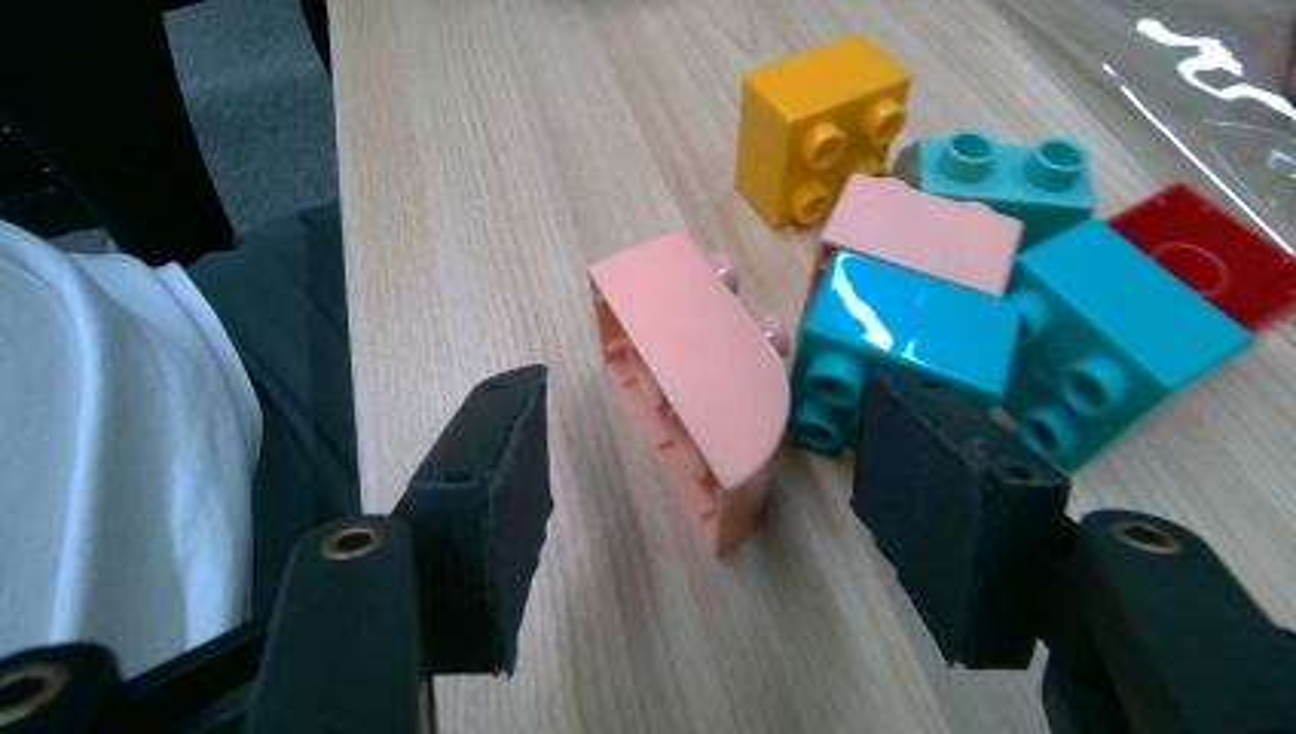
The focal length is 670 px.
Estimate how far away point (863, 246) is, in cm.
11.5
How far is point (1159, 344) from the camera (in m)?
0.102
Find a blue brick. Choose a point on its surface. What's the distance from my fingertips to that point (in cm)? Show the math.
Where the fingertips would meet: pixel (699, 418), depth ≈ 11.2 cm
Blue brick: pixel (1126, 337), depth ≈ 10.3 cm
Forward = object depth - fingertip depth = 10.3 - 11.2 = -0.9 cm
Right of the fingertips ≈ 6.6 cm
Down from the fingertips ≈ -1.3 cm
Straight-line distance = √(forward² + right² + down²) = √((-0.9)² + 6.6² + (-1.3)²) = 6.8 cm
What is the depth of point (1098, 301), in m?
0.107
